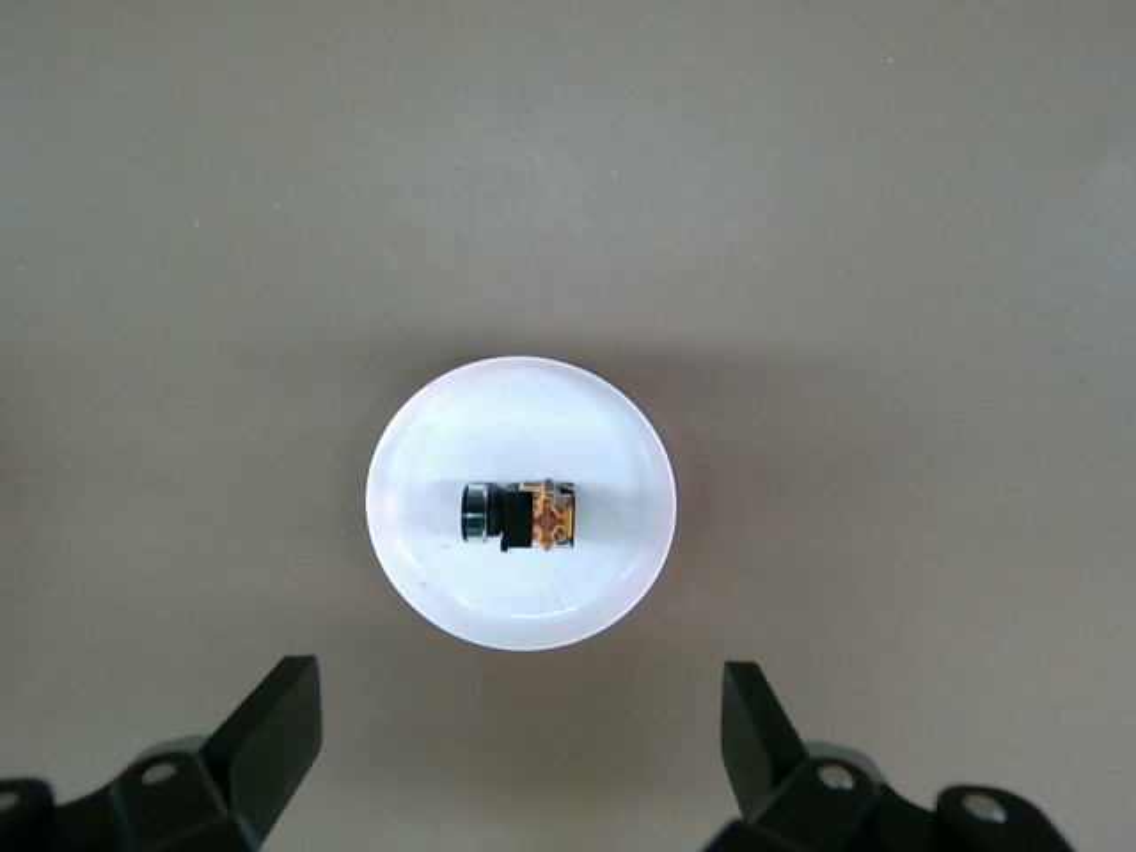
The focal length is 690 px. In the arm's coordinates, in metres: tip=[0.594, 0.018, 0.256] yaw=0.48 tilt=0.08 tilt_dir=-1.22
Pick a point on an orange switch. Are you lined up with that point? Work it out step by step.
Orange switch: pixel (526, 517)
Where the gripper would land: (554, 445)
Gap right in the picture ≈ -0.016 m
Gap up in the picture ≈ -0.037 m
Picture right, in the arm's axes = (cos(yaw), sin(yaw)) = (cos(0.48), sin(0.48)) = (0.887, 0.462)
Picture up, in the arm's axes = (-sin(yaw), cos(yaw)) = (-0.462, 0.887)
Move = gap right · picture right + gap up · picture up = -0.016 · (0.887, 0.462) + (-0.037) · (-0.462, 0.887) = (0.003, -0.040) m
Target = tip + move = (0.594, 0.018) + (0.003, -0.040) = (0.597, -0.022) m
Distance to move = √(0.003² + (-0.040)²) = 0.040 m
Lined up (within 0.02 m)? 0.040 ≥ 0.02, so no
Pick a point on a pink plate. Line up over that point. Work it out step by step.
Pink plate: pixel (426, 588)
Where the gripper would land: (554, 445)
Gap right in the picture ≈ -0.081 m
Gap up in the picture ≈ -0.091 m
Picture right, in the arm's axes = (cos(yaw), sin(yaw)) = (cos(0.48), sin(0.48)) = (0.887, 0.462)
Picture up, in the arm's axes = (-sin(yaw), cos(yaw)) = (-0.462, 0.887)
Move = gap right · picture right + gap up · picture up = -0.081 · (0.887, 0.462) + (-0.091) · (-0.462, 0.887) = (-0.030, -0.118) m
Target = tip + move = (0.594, 0.018) + (-0.030, -0.118) = (0.564, -0.100) m
Distance to move = √((-0.030)² + (-0.118)²) = 0.122 m
Lined up before the move (within 0.02 m)? 0.122 ≥ 0.02, so no
